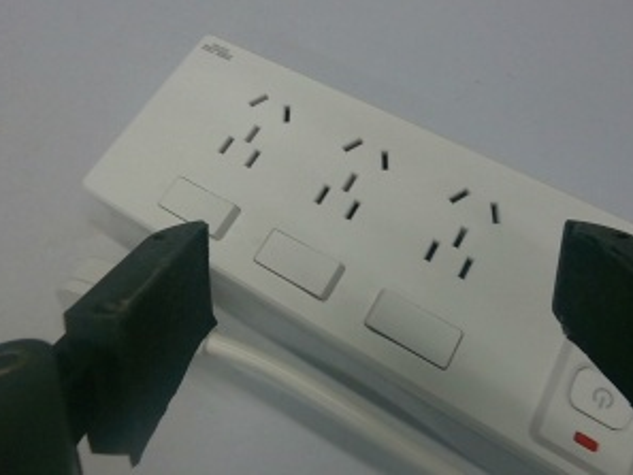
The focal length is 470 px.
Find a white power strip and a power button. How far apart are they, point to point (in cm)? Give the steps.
White power strip: at (386, 239), depth ≈ 16.1 cm
Power button: at (595, 397), depth ≈ 13.6 cm
Offset across the image ≈ 7.5 cm
Depth offset = 16.1 − 13.6 = 2.5 cm
Total distance = √(offset across the image² + depth offset²) = √(7.5² + 2.5²) = 7.9 cm
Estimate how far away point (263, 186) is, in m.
0.172
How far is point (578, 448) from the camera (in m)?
0.132
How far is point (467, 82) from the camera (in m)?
0.213
